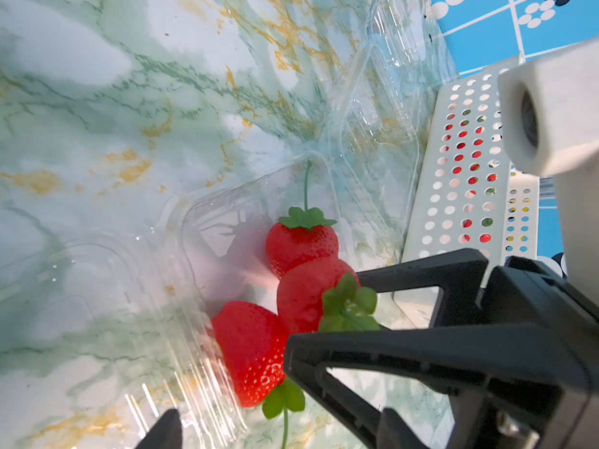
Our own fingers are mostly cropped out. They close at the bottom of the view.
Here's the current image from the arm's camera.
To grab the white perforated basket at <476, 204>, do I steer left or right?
Right.

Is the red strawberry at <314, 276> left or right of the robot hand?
Right.

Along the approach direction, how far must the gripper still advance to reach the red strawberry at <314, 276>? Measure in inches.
~2.1 inches.

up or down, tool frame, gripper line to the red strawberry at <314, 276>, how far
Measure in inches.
Up 0.6 inches.

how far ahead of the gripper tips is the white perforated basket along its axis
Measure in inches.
~8.6 inches.

